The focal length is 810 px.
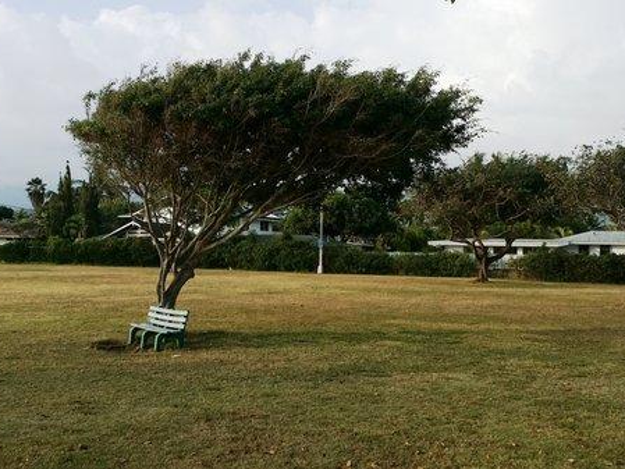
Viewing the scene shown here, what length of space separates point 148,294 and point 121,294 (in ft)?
2.84

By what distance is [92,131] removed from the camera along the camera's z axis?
1521cm

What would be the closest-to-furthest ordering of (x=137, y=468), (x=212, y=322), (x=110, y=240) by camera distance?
(x=137, y=468) < (x=212, y=322) < (x=110, y=240)

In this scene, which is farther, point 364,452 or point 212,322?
point 212,322

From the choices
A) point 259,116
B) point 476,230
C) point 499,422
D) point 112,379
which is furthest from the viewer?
point 476,230

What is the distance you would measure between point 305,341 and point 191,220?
4.83 meters

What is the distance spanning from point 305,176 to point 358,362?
222 inches

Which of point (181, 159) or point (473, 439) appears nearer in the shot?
point (473, 439)

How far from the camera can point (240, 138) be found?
14930 millimetres

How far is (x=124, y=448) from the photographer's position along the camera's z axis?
6868mm

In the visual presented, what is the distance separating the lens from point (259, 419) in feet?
26.2

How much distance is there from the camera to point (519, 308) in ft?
76.0

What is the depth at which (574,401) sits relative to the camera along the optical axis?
896 cm

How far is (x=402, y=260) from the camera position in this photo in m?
50.3

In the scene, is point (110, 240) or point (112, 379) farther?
point (110, 240)

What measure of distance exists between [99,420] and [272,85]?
807cm

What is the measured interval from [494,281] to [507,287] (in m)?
5.94

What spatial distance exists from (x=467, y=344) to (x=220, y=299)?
12.4m

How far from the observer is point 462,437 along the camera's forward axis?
7.21 metres

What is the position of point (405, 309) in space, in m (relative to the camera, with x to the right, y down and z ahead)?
(2.57, 2.07, 22.31)

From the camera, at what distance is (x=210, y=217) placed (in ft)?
55.0

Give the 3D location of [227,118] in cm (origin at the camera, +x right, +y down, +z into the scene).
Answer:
(-148, -202, 1421)

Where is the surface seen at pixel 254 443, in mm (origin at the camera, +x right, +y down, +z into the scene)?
(-505, 1806, 7040)
